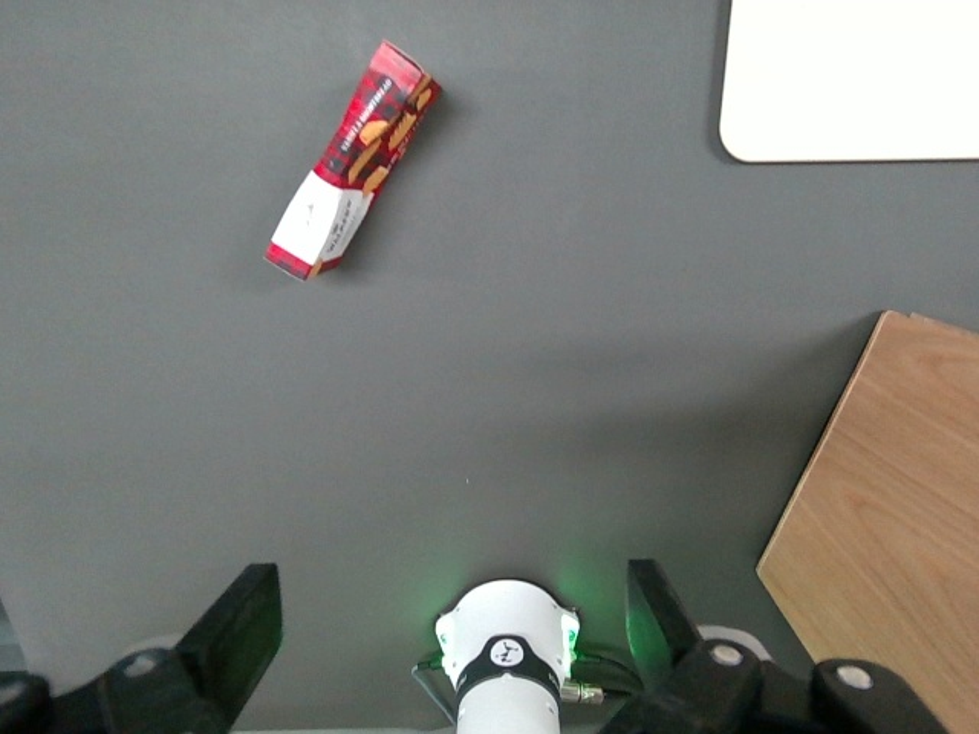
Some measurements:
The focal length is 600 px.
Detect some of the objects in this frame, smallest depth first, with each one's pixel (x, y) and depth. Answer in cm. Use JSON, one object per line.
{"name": "red snack box", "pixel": [312, 236], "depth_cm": 53.9}
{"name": "white rectangular board", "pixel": [805, 80], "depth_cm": 56.3}

